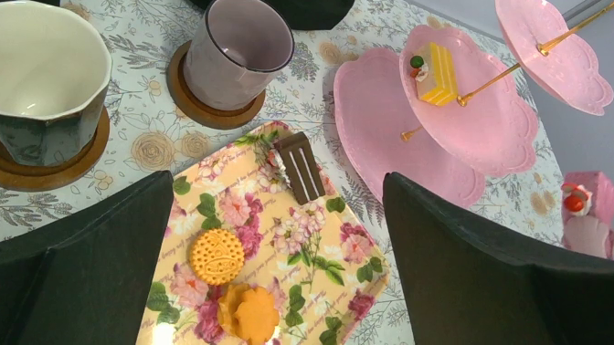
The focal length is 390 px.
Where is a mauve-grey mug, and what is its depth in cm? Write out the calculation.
Position in the image: (232, 23)
Edges: (192, 93), (272, 9)
Size in the image = √((272 − 192)² + (93 − 9)²) = 116 px
Real size ≈ 11.4 cm
Depth = focal length × real size ÷ size in the image = 390 × 11.4 ÷ 116 = 38.3 cm
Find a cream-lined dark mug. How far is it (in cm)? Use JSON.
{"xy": [25, 52], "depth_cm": 27.1}
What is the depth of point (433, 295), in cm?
10.0
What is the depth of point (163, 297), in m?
0.31
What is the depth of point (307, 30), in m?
0.54
